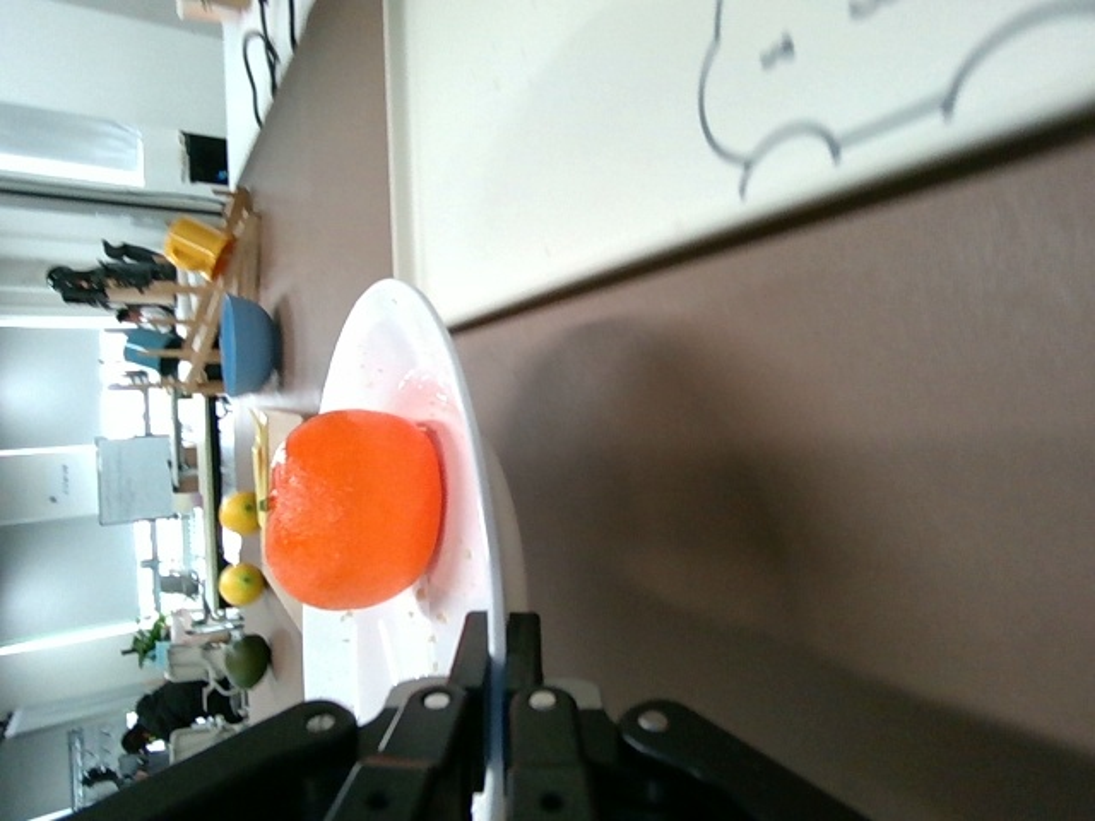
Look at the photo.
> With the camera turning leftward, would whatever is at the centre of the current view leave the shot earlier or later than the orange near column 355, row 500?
earlier
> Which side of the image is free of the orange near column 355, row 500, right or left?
right
